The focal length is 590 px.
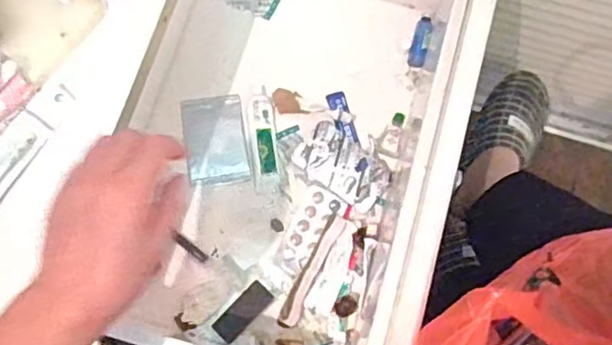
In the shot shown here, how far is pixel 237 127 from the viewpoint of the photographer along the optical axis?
0.657 meters

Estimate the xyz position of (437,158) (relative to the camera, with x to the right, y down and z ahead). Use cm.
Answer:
(11.5, -1.2, 52.1)

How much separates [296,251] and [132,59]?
25.9 centimetres

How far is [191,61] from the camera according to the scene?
683 mm

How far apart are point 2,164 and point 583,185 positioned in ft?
3.191

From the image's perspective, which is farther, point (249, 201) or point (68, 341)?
point (249, 201)

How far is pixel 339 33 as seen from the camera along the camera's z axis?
27.44 inches

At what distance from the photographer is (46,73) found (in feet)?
1.577

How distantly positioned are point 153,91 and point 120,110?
0.605 feet

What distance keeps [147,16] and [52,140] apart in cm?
12.9

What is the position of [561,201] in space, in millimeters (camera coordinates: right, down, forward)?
(282, 32, 657)

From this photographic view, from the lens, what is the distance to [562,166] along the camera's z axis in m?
1.076

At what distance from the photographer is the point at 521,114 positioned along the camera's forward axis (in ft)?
2.909

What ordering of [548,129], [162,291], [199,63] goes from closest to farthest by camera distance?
1. [162,291]
2. [199,63]
3. [548,129]

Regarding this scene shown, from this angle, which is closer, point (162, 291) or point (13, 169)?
point (13, 169)

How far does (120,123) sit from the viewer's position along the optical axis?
18.94 inches

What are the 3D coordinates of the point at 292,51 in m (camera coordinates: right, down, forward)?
(-0.015, -0.139, 0.686)

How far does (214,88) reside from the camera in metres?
0.672

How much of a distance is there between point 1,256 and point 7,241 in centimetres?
1.1

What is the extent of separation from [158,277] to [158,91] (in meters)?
0.206

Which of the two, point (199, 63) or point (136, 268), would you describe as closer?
point (136, 268)

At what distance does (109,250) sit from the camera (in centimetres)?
36.9

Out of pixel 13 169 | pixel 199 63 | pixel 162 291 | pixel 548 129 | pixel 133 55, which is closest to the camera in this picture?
pixel 13 169
